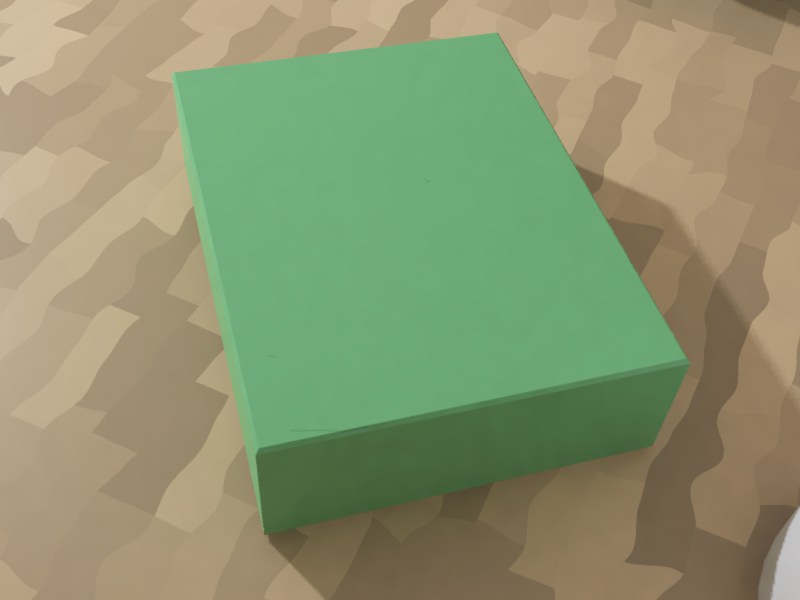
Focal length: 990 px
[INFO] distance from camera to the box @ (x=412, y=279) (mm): 200
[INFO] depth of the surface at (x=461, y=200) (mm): 216
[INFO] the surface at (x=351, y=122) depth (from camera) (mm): 231
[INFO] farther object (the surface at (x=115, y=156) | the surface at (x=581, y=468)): surface at (x=115, y=156)
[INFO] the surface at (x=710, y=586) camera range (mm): 194
